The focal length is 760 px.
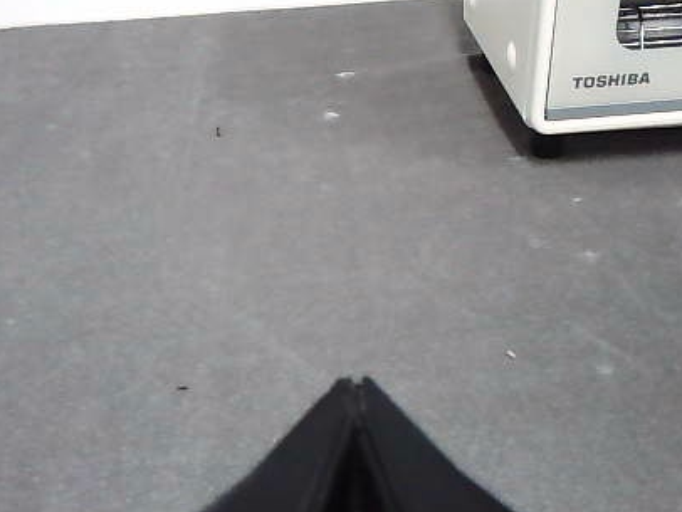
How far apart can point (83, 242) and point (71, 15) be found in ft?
1.355

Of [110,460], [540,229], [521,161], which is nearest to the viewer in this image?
[110,460]

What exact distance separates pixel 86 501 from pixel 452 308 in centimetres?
16.6

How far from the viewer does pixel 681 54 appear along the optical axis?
395 millimetres

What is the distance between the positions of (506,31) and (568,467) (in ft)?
0.936

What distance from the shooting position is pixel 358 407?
0.381ft

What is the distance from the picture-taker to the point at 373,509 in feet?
0.330

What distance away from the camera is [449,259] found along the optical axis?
367mm

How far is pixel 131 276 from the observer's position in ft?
1.210

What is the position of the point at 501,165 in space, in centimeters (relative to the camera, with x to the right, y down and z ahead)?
(9.4, -5.3, 44.3)

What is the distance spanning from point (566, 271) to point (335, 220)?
121mm

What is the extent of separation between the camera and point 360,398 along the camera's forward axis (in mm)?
120

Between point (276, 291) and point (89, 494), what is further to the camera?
point (276, 291)

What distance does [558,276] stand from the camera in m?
0.350

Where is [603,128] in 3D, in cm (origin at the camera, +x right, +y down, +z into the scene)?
(14.4, -7.0, 41.6)

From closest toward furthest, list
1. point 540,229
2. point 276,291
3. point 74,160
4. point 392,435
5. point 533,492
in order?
point 392,435, point 533,492, point 276,291, point 540,229, point 74,160

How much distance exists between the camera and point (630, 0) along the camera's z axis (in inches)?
14.91

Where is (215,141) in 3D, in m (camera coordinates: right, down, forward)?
(-0.080, -0.074, 0.491)

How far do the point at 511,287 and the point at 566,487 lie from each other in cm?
11.1

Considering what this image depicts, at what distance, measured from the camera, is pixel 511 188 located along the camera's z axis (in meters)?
0.420

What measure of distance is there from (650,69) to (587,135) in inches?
2.87

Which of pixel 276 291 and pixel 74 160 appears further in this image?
pixel 74 160

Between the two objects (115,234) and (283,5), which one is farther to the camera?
(283,5)
